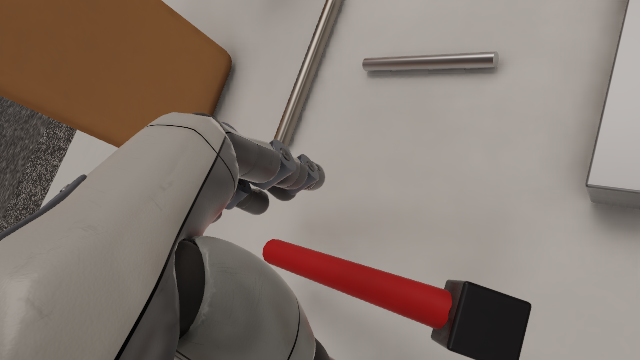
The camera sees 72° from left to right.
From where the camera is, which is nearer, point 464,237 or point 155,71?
point 464,237

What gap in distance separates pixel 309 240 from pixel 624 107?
245 millimetres

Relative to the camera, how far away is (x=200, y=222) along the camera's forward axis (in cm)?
10.8

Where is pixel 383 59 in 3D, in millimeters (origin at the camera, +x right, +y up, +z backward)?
(57, 107, -394)

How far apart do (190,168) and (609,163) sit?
0.234 metres

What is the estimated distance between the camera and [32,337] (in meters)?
0.065

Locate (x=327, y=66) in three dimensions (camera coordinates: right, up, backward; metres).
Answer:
(0.008, 0.116, -0.452)

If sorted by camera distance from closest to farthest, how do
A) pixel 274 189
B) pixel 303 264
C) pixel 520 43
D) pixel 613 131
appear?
pixel 274 189 < pixel 613 131 < pixel 303 264 < pixel 520 43

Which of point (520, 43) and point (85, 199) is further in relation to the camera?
point (520, 43)

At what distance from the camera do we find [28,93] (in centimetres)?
38.4

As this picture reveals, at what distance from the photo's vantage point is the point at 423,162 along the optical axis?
347mm

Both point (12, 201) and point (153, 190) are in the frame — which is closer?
point (153, 190)

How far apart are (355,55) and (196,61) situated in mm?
188

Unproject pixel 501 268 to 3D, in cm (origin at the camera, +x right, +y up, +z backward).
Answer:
(11.8, -5.7, -28.6)

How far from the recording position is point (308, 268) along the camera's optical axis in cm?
29.4

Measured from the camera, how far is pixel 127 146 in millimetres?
116

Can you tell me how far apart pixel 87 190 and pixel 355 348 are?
0.270 m

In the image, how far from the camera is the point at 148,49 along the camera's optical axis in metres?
0.457

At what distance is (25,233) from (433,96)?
1.079 feet

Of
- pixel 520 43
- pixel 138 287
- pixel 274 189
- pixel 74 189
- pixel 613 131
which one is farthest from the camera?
pixel 520 43

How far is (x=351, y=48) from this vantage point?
0.441 meters

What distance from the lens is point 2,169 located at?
10.410 feet

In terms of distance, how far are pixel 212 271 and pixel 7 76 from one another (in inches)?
14.81
